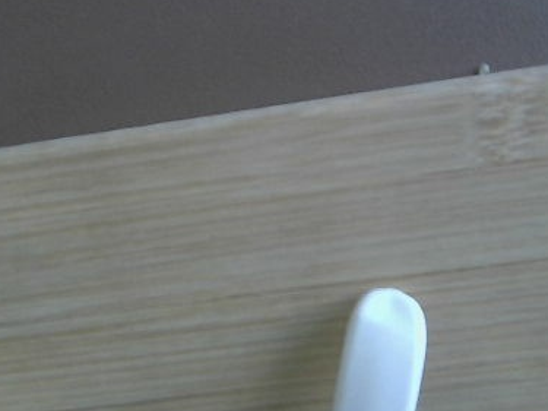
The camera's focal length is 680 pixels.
Report the depth value at point (262, 357). (in inches) -> 6.2 inches.
Tell me the distance from the viewpoint to point (367, 72). (in inches) -> 6.4 inches.
For the log: distance between point (200, 344) and point (367, 72), in inches? -> 3.0 inches.
